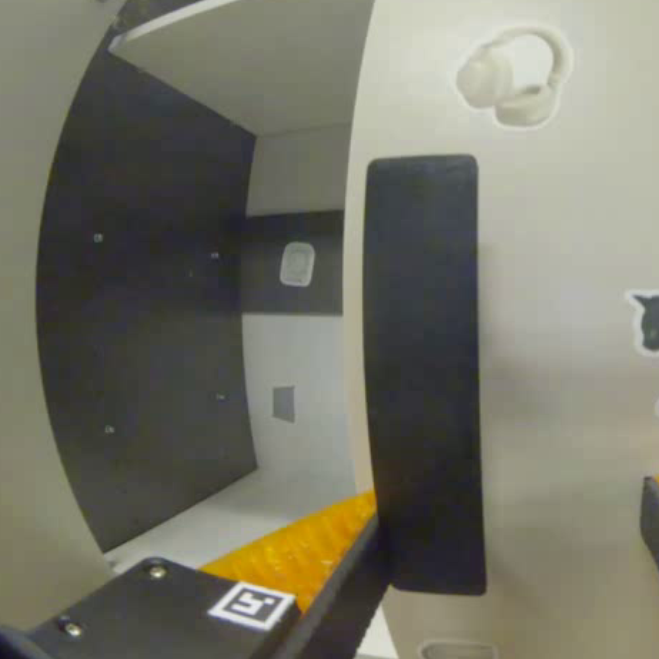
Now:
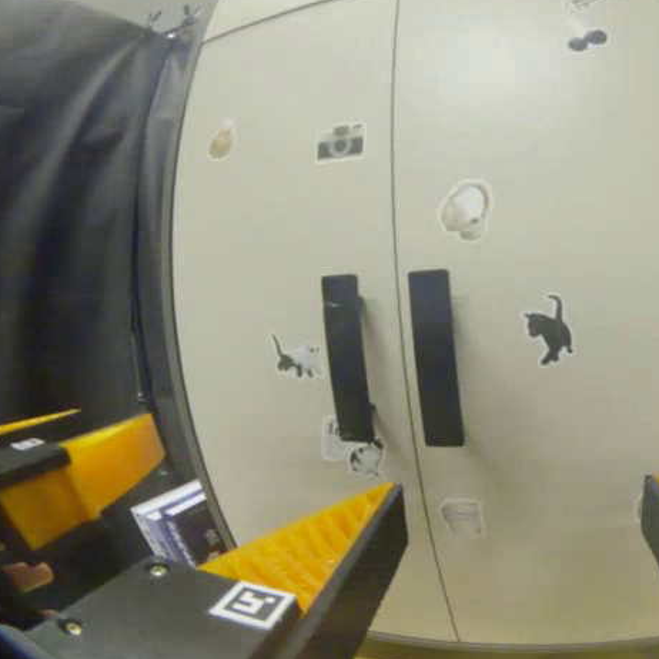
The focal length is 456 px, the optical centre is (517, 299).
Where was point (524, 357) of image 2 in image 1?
[627, 390]
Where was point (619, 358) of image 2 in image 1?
out of view
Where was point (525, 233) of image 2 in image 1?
[640, 123]
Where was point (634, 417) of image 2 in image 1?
out of view
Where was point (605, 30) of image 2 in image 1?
out of view
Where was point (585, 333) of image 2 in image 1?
out of view
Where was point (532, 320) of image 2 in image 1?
[652, 306]
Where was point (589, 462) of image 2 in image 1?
out of view
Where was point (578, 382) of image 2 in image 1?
out of view
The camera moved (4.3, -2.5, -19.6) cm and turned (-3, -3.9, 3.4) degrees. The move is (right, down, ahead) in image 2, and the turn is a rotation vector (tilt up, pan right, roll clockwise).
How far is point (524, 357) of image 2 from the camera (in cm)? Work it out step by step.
Same point in image 1: (627, 390)
Lens distortion: too large to triangulate
Depth by eye ~ 34.0 cm
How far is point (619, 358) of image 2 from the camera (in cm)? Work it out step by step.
Same point in image 1: out of view, so can't triangulate
Depth by eye ~ 33.3 cm
